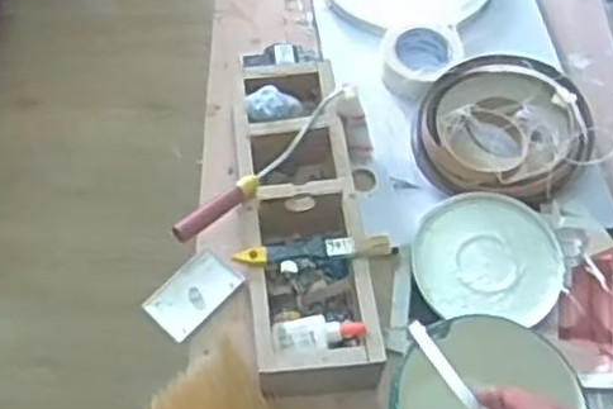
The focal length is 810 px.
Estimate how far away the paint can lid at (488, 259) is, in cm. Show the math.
Endpoints: (411, 260), (565, 260)
Actual size ≈ 18.9 cm
Apparent size = 565 - 411 = 154 px
Distance from the camera = focal length × actual size / apparent size = 810 × 18.9 / 154 = 99.4 cm
